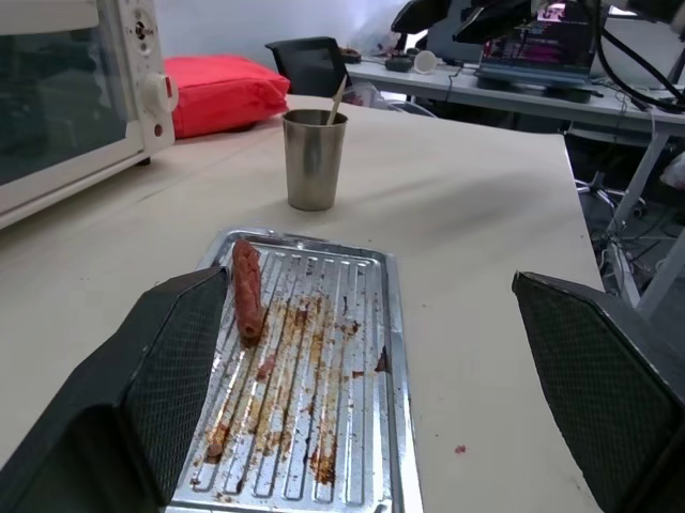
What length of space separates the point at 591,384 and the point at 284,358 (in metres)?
0.183

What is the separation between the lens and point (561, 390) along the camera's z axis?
0.082m

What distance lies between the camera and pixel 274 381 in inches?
8.70

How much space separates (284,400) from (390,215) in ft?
0.802

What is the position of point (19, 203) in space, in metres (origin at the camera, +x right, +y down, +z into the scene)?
(-0.228, -0.037, 0.297)

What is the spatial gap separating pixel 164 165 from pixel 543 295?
0.481 metres

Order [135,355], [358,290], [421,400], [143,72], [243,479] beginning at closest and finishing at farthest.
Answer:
[135,355] → [243,479] → [421,400] → [358,290] → [143,72]

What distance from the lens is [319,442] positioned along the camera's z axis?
0.632 feet

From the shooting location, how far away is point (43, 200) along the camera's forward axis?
31.3 cm

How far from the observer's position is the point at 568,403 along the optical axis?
0.079 meters

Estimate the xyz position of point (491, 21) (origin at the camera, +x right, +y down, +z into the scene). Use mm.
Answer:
(109, -171, 306)

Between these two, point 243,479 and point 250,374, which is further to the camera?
point 250,374

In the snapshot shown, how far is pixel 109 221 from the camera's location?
1.205 feet

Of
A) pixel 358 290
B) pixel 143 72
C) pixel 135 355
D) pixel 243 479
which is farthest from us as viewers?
pixel 143 72

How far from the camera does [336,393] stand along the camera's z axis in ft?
0.712

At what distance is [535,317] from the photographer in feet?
0.305

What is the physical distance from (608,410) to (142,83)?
18.05 inches

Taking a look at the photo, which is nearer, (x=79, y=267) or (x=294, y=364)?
(x=294, y=364)

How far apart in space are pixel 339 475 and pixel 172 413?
133 mm

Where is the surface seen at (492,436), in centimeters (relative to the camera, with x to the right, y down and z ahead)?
(7.4, 8.9, 20.6)

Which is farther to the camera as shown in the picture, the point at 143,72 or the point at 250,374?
the point at 143,72

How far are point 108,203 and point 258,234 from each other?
0.549 ft

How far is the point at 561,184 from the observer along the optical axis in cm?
53.0
